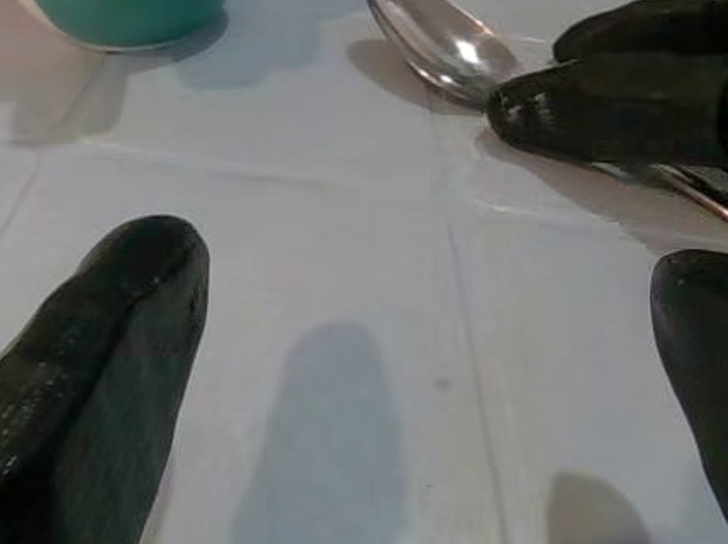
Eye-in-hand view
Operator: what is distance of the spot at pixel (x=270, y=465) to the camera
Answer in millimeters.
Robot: Close to 126mm.
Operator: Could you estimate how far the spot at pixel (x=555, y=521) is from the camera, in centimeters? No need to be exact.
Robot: Approximately 12cm.
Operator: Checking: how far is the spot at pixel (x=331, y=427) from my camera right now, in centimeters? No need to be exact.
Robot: Approximately 13cm.
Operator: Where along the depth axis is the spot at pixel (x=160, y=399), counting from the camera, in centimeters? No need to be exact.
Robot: I'd estimate 8cm.
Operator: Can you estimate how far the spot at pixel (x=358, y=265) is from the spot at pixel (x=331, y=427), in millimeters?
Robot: About 44mm.
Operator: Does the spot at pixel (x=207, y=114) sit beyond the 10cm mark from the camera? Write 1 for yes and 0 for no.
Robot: 1
